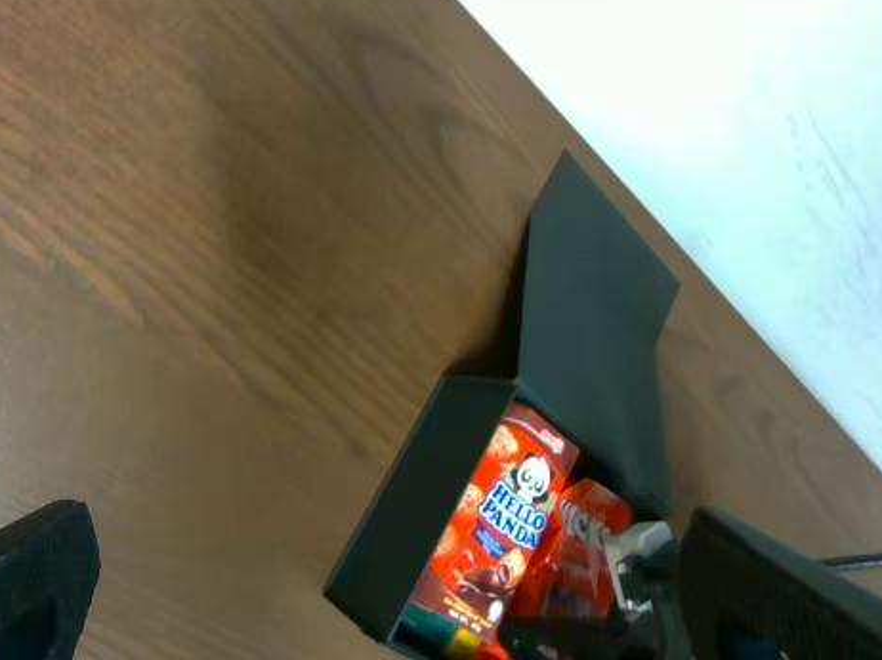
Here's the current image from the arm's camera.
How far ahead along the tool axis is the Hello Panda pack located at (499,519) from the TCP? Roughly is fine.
23 centimeters

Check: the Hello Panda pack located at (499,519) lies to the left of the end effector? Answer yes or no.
no

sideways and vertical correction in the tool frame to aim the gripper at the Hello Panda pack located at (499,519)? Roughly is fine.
7 centimeters right and 22 centimeters down

